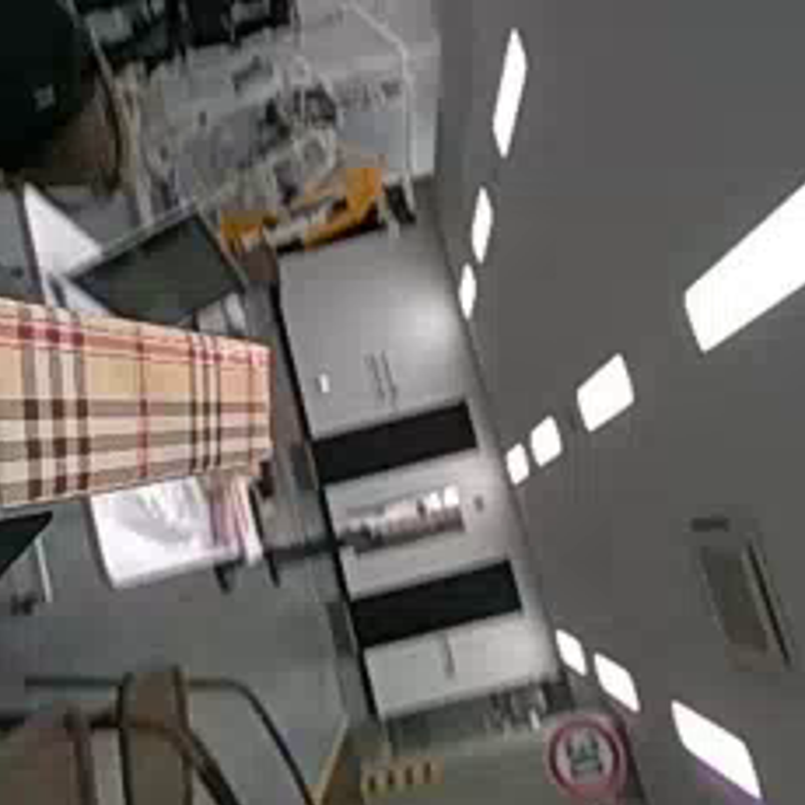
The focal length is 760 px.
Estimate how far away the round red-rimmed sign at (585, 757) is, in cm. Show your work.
Physical size ≈ 44.0 cm
Edges: (547, 757), (624, 757)
Apparent size = 624 − 547 = 77 px
Depth = focal length × physical size / apparent size = 760 × 44.0 / 77 = 434.3 cm
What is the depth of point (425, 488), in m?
9.651
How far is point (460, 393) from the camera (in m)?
9.555
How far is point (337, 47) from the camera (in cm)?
634.7
